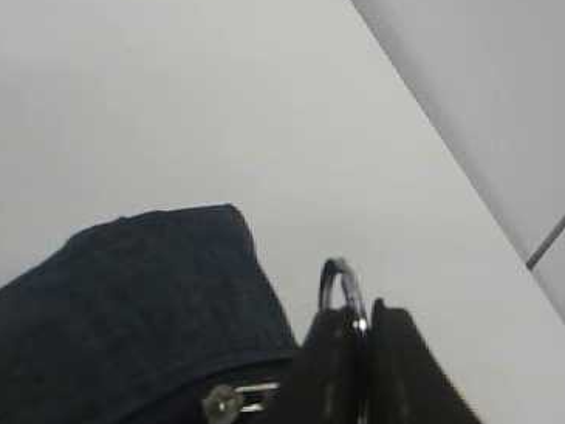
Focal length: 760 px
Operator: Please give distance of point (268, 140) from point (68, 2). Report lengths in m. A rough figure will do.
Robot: The distance is about 0.18m.
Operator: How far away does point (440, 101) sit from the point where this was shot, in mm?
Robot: I'd estimate 584mm.
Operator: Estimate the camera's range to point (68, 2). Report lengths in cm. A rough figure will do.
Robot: Its depth is about 57cm.
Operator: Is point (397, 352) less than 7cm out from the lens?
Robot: No.
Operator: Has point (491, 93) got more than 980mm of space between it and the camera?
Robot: No.
